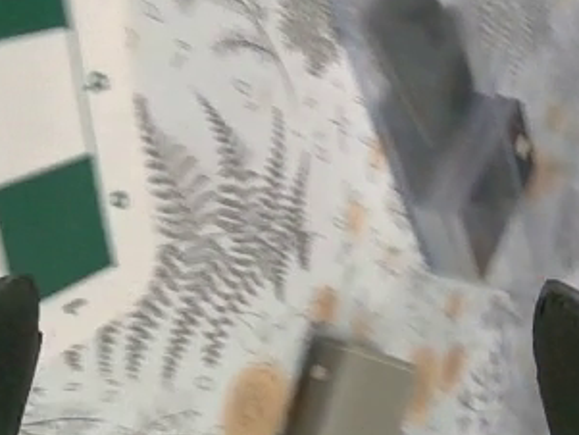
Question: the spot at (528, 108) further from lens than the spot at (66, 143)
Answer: Yep.

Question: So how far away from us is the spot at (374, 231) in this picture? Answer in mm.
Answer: 391

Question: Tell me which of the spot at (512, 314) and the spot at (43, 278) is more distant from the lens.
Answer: spot at (512, 314)

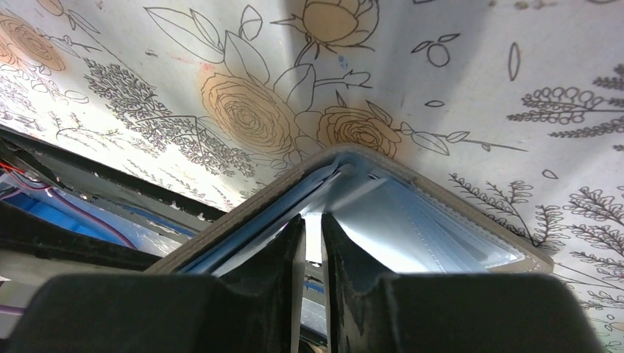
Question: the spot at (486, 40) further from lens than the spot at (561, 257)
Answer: Nope.

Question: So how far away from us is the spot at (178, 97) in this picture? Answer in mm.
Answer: 123

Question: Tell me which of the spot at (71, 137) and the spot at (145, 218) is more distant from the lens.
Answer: spot at (145, 218)

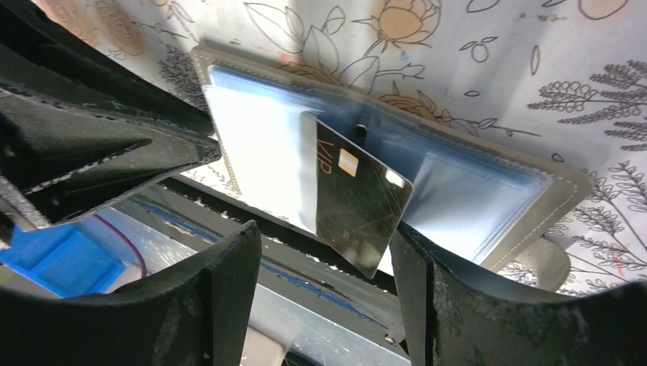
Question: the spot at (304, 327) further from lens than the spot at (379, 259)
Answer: Yep.

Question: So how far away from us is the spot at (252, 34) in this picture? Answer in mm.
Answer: 128

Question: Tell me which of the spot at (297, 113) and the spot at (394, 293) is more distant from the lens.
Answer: spot at (394, 293)

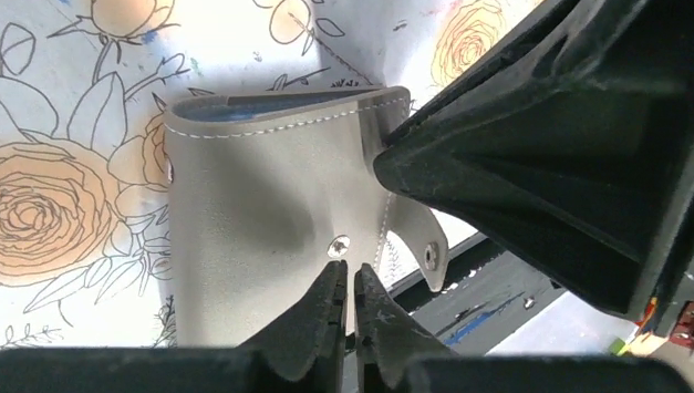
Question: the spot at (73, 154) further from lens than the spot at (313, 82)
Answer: Nope.

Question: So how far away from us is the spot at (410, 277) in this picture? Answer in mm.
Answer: 244

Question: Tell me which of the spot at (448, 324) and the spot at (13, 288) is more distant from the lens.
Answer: spot at (448, 324)

